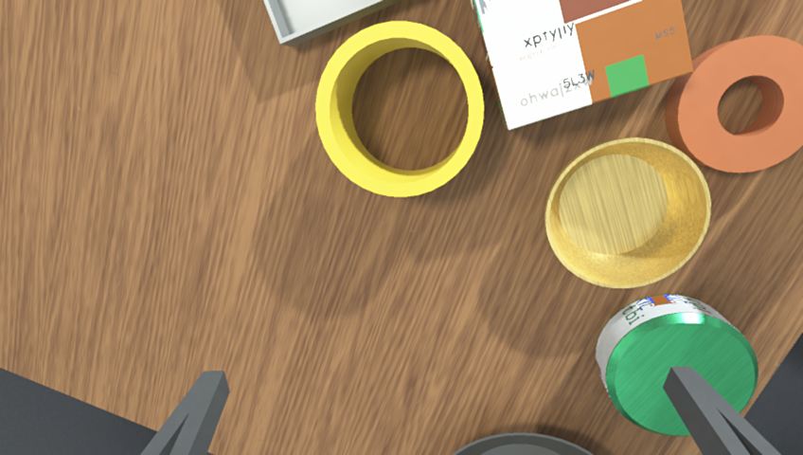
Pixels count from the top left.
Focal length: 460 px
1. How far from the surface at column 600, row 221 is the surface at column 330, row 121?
176 millimeters
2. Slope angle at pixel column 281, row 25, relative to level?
88°
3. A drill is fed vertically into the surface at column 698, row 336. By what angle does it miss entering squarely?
0°
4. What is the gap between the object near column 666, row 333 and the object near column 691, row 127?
81 millimeters
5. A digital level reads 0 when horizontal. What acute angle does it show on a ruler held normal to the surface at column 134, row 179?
90°
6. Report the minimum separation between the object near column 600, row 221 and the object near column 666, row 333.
22 millimeters
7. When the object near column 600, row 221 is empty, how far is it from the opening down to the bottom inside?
27 millimeters
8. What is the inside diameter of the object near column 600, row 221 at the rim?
83 millimeters
